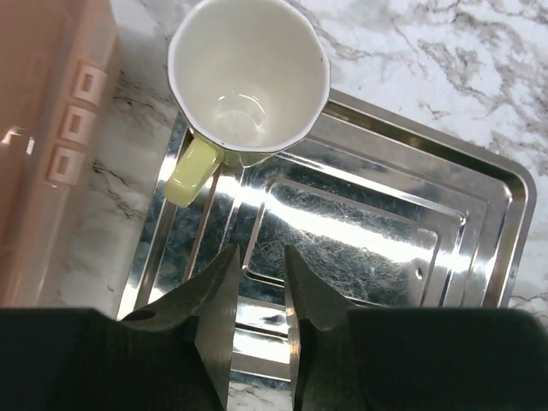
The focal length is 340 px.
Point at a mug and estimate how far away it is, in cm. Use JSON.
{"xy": [217, 50], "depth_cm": 18.8}
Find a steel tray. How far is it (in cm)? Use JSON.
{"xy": [404, 213], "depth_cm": 31.5}
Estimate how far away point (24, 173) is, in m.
0.143
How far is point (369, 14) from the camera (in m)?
0.302
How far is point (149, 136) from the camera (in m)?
0.266
